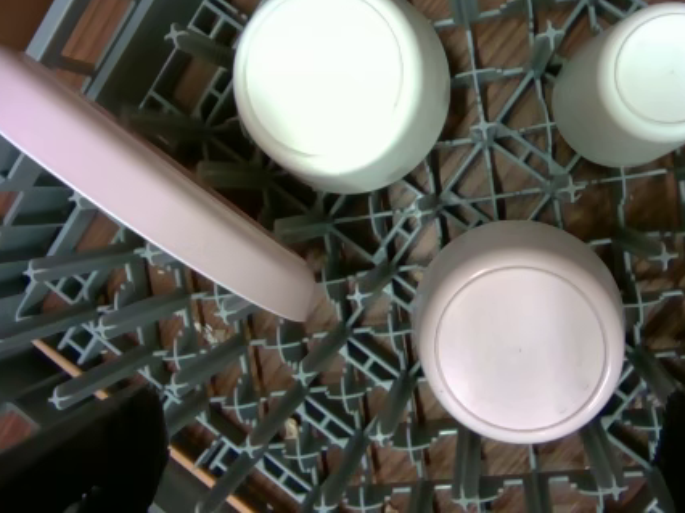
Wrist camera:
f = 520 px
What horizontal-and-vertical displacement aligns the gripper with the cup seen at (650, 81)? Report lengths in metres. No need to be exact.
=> Right: 0.10 metres, up: 0.03 metres
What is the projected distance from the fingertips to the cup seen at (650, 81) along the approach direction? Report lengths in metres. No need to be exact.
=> 0.15 metres
